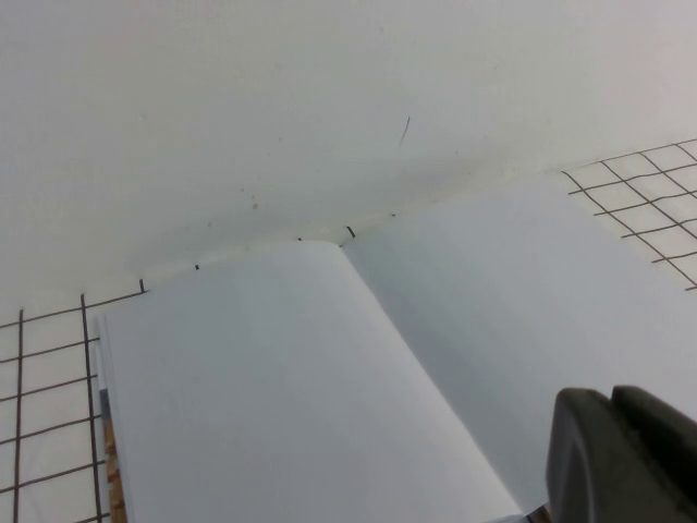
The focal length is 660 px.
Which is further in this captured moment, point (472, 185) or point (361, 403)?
point (472, 185)

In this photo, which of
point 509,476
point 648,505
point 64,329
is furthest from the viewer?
point 64,329

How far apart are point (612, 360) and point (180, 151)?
1.239 feet

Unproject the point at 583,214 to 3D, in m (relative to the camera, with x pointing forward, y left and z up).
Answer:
(0.634, -0.229, 0.054)

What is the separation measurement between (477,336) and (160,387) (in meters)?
0.24

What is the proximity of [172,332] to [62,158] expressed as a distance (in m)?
0.16

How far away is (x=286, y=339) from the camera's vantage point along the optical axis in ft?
1.69

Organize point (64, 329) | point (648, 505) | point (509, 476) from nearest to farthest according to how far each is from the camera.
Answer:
1. point (648, 505)
2. point (509, 476)
3. point (64, 329)

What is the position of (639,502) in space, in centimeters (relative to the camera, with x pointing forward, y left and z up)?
(7.7, -3.4, -2.7)

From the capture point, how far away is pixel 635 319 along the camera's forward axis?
514mm

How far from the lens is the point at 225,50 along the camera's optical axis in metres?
0.51

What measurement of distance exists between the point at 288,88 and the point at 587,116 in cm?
33.3

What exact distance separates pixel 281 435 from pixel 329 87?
29.5 centimetres

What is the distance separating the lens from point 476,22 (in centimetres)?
57.8

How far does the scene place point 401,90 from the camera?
0.59 meters

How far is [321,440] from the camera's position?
440 millimetres

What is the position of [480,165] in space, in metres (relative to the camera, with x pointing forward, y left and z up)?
(0.681, -0.141, 0.109)

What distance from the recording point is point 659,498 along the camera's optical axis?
78 millimetres

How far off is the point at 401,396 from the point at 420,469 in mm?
62

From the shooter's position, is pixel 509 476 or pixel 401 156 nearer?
pixel 509 476

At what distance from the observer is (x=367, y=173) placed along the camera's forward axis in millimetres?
637

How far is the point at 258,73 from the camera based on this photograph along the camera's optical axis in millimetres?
534

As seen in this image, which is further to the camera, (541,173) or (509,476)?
(541,173)
